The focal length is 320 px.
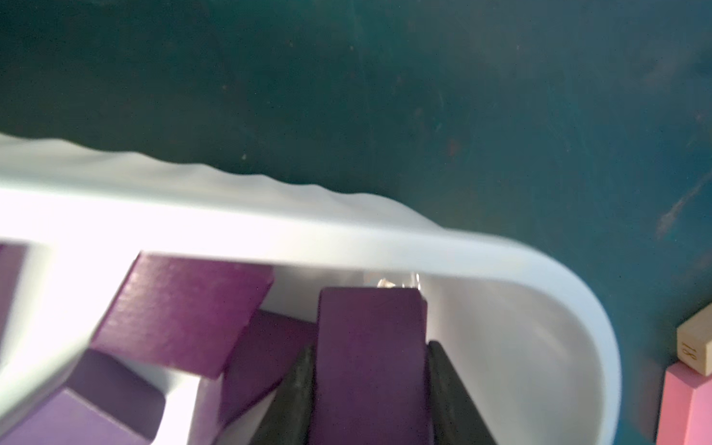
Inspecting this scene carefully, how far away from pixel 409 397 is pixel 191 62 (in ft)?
0.325

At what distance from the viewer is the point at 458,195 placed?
4.96 inches

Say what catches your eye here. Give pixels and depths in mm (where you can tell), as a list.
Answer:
- white bin [349,233]
- purple brick [370,320]: 87 mm

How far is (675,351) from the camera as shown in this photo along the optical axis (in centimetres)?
20.6

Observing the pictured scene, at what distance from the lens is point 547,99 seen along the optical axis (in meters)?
0.124

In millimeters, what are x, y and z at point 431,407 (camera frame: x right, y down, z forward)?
(18, 41, 84)

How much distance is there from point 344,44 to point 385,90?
19 mm

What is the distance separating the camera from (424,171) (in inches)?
4.67

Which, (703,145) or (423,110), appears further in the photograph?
(703,145)

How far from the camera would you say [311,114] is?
10.1cm

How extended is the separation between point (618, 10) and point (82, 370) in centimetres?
21.6

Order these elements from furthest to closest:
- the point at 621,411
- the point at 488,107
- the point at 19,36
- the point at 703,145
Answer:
the point at 621,411, the point at 703,145, the point at 488,107, the point at 19,36

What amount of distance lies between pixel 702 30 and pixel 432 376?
189 millimetres

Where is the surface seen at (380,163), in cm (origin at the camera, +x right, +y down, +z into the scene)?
(0.9, -2.0, 11.3)

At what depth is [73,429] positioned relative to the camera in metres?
0.093

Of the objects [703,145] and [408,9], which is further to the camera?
[703,145]

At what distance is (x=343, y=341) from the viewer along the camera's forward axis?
85 mm

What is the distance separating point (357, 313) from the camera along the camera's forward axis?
0.087 m
